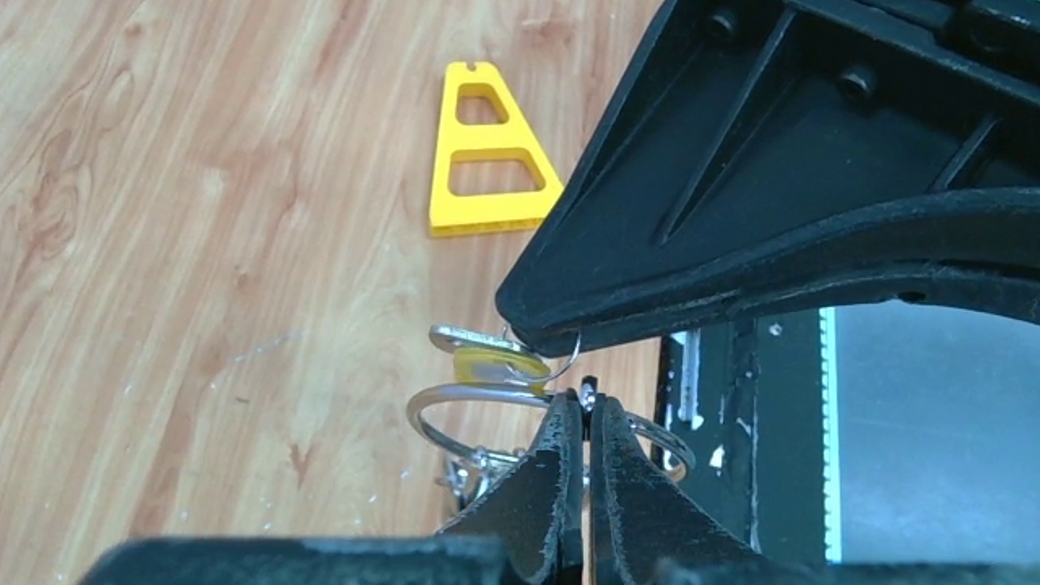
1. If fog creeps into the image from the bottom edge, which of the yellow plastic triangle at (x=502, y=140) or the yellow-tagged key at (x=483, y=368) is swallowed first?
the yellow-tagged key
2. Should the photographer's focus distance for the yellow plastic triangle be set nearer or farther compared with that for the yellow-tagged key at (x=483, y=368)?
farther
